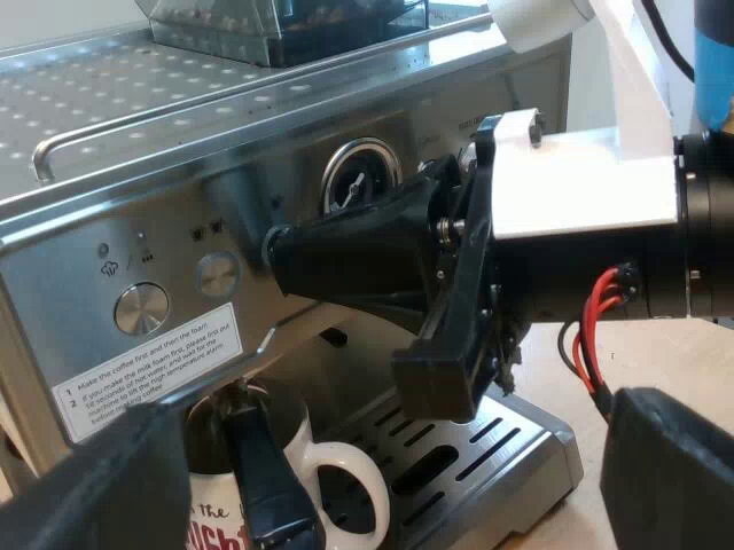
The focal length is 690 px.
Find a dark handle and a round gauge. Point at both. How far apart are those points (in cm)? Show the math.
Dark handle: at (281, 518), depth ~ 25.2 cm
Round gauge: at (360, 172), depth ~ 29.3 cm
Offset across the image ~ 13.5 cm
Depth offset = 29.3 - 25.2 = 4.1 cm
Straight-line distance = sqrt(offset across the image**2 + depth offset**2) = sqrt(13.5**2 + 4.1**2) = 14.1 cm
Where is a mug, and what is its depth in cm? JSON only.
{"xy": [218, 526], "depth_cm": 35.5}
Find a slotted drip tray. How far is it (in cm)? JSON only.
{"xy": [506, 463], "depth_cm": 46.1}
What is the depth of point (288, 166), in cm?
26.5
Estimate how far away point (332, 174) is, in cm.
28.1
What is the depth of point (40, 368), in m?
0.224
